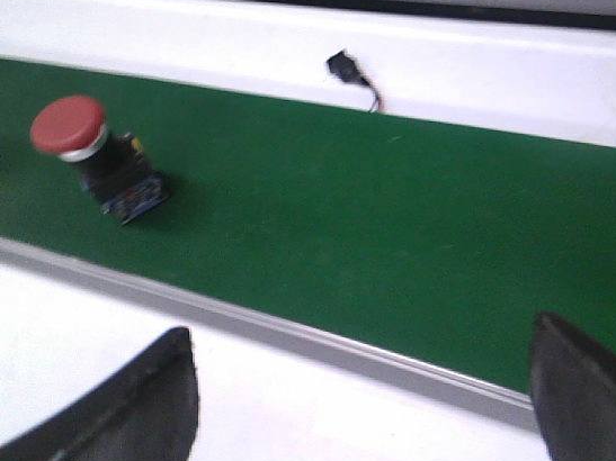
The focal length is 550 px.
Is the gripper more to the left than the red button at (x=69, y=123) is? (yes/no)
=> No.
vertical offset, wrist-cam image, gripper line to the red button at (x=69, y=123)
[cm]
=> 1.4 up
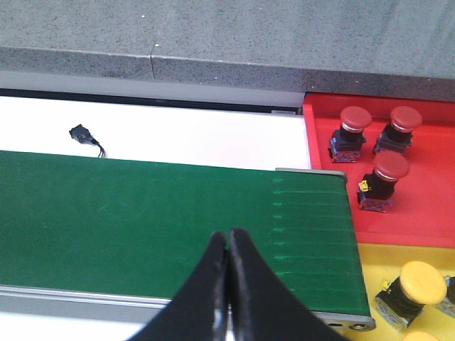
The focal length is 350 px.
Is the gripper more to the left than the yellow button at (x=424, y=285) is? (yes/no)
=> Yes.
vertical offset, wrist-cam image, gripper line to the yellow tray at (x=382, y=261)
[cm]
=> 16.6 down
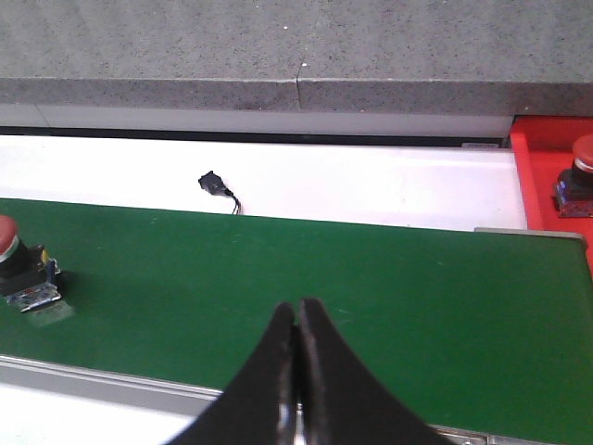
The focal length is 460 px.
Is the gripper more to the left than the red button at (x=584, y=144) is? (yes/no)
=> Yes.
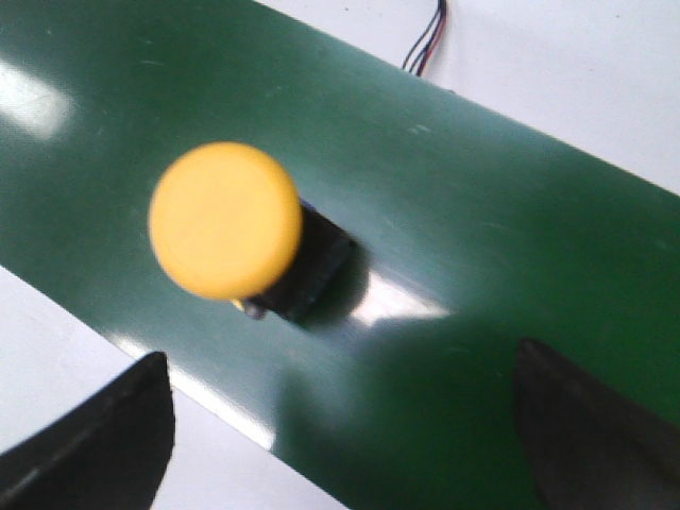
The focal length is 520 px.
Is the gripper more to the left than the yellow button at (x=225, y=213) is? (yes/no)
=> No.
